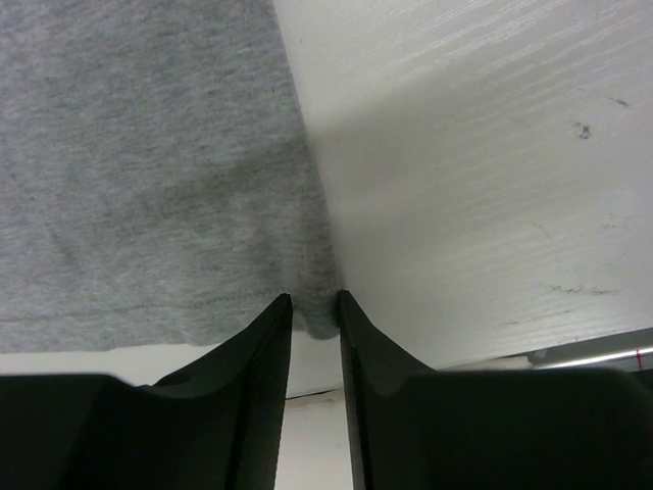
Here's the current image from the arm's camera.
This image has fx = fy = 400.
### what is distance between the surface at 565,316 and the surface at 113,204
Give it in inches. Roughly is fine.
It's about 7 in.

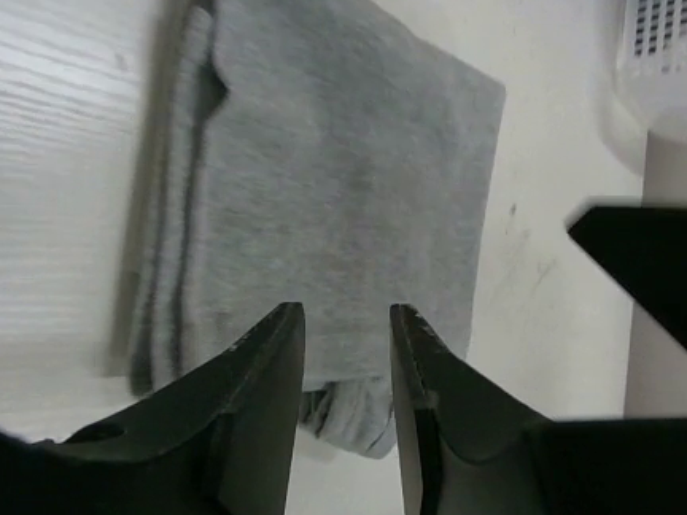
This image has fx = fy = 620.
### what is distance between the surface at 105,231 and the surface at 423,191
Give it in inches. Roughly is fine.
It's about 6 in.

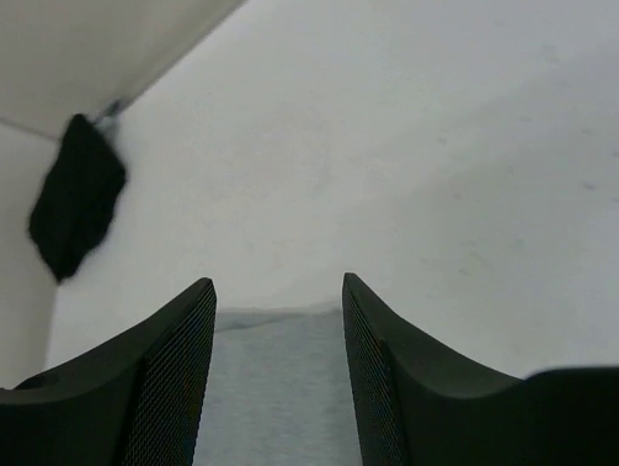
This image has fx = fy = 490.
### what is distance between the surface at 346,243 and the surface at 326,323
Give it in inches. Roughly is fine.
It's about 2 in.

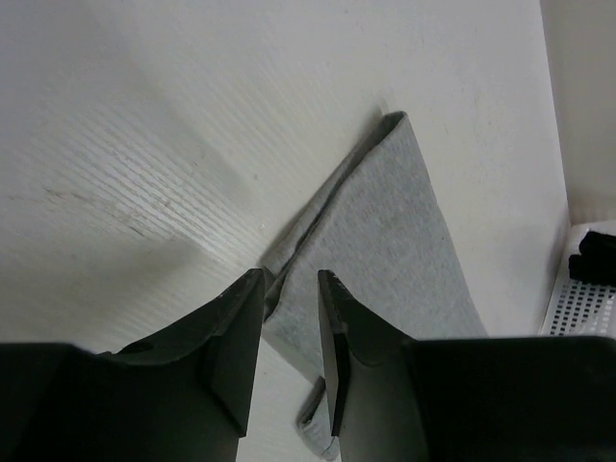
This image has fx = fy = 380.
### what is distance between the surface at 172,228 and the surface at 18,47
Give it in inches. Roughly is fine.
It's about 3 in.

